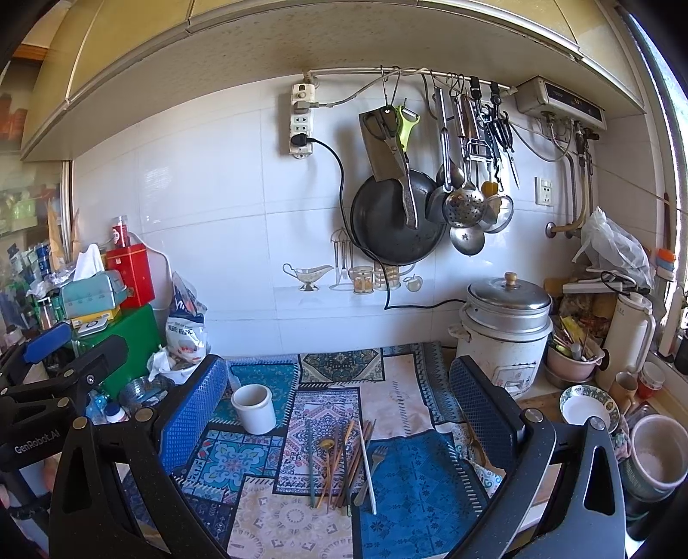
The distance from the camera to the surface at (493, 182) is 53.9 centimetres.
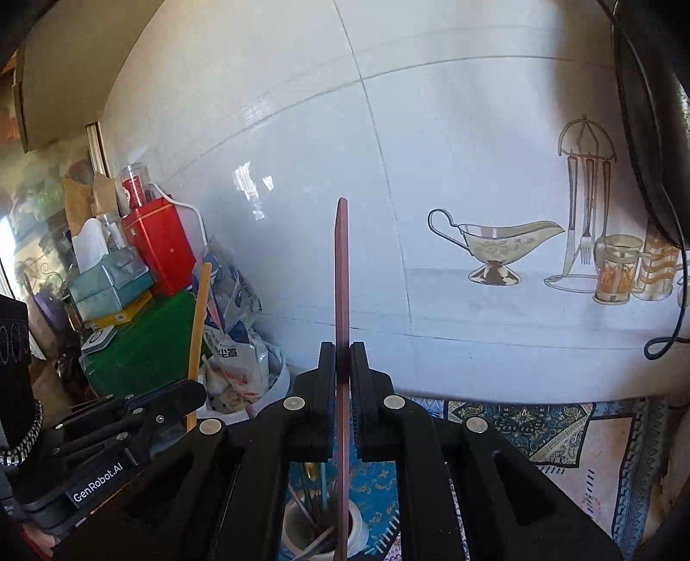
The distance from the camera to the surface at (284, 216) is 32.4 centimetres.
